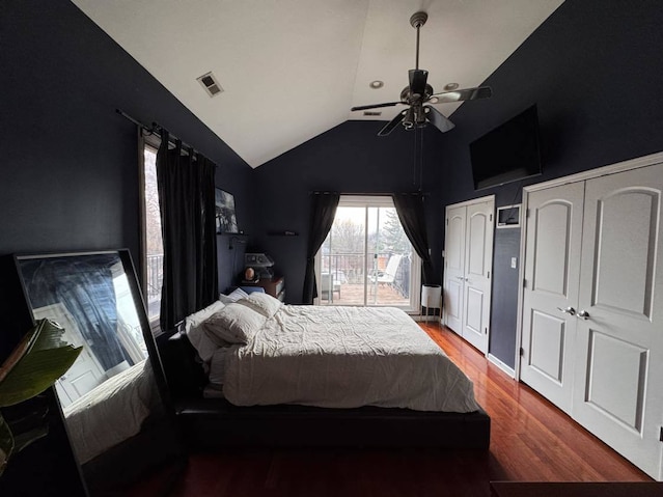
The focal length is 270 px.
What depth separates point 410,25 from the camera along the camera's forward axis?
93.0 inches

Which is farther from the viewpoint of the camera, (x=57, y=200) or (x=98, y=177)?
(x=98, y=177)

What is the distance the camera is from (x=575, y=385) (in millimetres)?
2106

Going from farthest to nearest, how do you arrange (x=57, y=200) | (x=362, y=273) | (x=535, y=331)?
1. (x=362, y=273)
2. (x=535, y=331)
3. (x=57, y=200)

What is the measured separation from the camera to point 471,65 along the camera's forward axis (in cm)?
302

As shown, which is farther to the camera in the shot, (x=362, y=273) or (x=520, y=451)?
(x=362, y=273)

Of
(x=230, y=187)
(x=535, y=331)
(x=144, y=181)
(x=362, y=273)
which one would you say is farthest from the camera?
(x=362, y=273)

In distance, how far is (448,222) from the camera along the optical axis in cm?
424

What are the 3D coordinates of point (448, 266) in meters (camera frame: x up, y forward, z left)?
(-0.28, 4.26, -1.89)

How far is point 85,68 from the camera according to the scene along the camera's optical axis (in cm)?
134

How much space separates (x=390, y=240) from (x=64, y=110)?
13.5ft

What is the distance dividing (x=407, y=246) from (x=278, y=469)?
3.70 meters

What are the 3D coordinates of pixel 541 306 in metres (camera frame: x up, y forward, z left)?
(-0.54, 2.48, -1.96)

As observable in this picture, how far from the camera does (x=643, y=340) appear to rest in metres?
1.66

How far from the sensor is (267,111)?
292 centimetres

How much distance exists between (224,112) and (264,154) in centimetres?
142

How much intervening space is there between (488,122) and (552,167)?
1223mm

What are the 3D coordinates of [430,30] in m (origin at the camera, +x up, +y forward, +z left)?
(2.00, 2.44, -0.91)

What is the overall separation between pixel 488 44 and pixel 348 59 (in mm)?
1439

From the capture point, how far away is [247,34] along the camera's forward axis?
187 cm

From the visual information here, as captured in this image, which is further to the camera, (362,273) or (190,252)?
(362,273)

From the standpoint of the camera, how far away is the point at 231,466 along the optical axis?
1.67 m

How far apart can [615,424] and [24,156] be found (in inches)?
142
